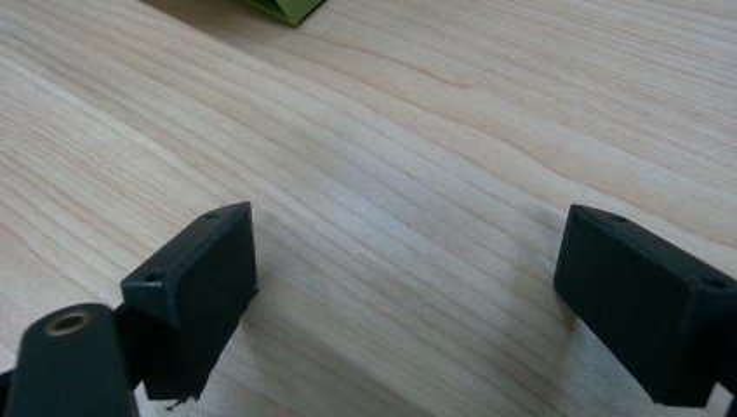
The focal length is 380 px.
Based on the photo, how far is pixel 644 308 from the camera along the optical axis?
0.218 feet

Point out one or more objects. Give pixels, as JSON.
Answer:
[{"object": "box", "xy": [287, 9]}]

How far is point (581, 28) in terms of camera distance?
148mm

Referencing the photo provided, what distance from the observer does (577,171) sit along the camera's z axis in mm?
117

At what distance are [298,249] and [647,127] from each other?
0.12 meters

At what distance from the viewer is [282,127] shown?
126mm

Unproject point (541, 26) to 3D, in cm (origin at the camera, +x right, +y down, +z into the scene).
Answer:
(6.9, -7.2, 14.9)

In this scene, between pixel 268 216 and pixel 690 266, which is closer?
pixel 690 266

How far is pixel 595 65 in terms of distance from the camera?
13.9 centimetres

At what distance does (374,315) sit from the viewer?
0.319 ft

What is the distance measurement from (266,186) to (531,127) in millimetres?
88

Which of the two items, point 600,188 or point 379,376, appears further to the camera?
point 600,188

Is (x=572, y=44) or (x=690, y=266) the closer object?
(x=690, y=266)

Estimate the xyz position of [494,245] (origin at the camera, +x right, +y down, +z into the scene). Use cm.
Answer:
(3.6, 1.1, 10.6)

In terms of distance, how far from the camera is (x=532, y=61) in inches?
5.50

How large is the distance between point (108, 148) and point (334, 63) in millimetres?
82

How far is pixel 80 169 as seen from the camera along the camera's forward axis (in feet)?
0.39

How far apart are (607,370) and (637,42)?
125 mm
